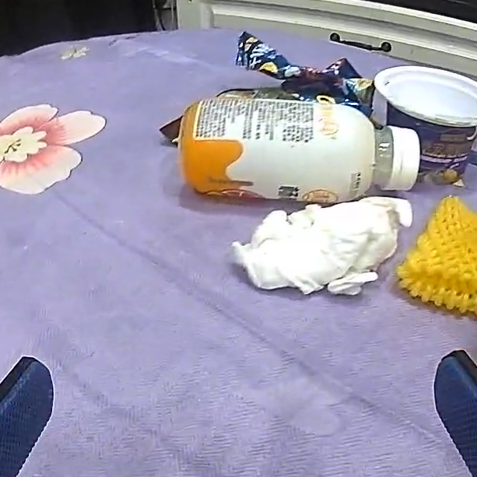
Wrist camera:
To put the blue wrapper at the image centre by turning the camera, should the camera turn right or left? -> Right
A bar sliding in from the right side of the image would reach which one last, the paper cup or the white tissue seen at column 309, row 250? -> The white tissue
To check whether a tray fits between them, you run a ruler from the paper cup toward the white tissue. Which way in the picture does it point, left or right? -> Left
Stretching a string straight from the camera to each, which of the white tissue or the blue wrapper needs more string? -> The blue wrapper
